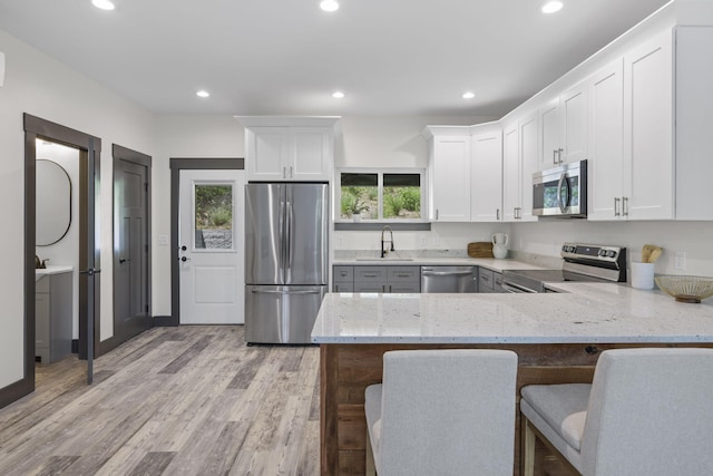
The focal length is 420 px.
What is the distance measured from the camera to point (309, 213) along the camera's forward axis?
14.1 ft

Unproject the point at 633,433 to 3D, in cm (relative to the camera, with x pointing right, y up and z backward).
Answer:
(77, -54, -117)

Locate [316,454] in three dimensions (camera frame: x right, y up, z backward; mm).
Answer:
(-215, -1177, -2295)

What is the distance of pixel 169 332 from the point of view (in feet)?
16.0

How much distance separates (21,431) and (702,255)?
411cm

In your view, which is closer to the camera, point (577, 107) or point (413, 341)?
point (413, 341)

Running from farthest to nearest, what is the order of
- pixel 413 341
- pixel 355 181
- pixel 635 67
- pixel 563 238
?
pixel 355 181 → pixel 563 238 → pixel 635 67 → pixel 413 341

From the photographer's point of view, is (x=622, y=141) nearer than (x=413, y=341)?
No

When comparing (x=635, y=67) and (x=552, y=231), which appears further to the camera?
(x=552, y=231)

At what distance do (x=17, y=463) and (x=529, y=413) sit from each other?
2.55m

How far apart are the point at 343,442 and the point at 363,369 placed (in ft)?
1.00

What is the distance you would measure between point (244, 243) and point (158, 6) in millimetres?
2524

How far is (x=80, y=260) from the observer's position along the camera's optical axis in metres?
3.98

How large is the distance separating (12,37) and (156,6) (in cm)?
129

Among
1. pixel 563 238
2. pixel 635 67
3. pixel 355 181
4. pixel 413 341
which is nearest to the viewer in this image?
pixel 413 341

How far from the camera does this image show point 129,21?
2.78 metres

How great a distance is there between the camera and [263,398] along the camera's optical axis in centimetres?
305

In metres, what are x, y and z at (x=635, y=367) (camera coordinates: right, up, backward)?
(0.75, -0.35, -1.14)

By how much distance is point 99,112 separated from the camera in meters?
4.02

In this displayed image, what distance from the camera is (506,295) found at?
2279 mm

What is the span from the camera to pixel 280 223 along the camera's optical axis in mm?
4297

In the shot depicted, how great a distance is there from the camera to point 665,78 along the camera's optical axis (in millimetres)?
2135

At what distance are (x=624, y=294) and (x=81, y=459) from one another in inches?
122
